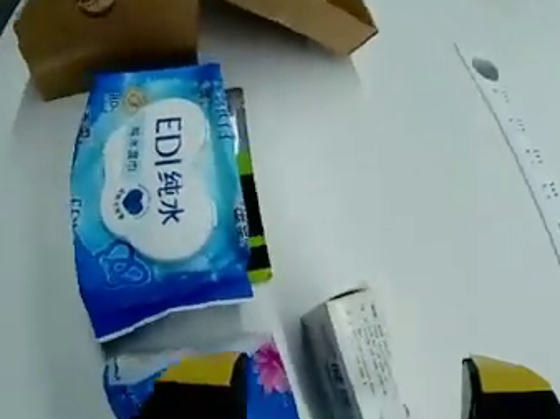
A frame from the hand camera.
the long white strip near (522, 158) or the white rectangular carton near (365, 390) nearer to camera the white rectangular carton
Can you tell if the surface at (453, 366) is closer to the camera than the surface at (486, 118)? yes
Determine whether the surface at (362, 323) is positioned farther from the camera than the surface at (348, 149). no
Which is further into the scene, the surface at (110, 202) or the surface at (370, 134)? the surface at (370, 134)
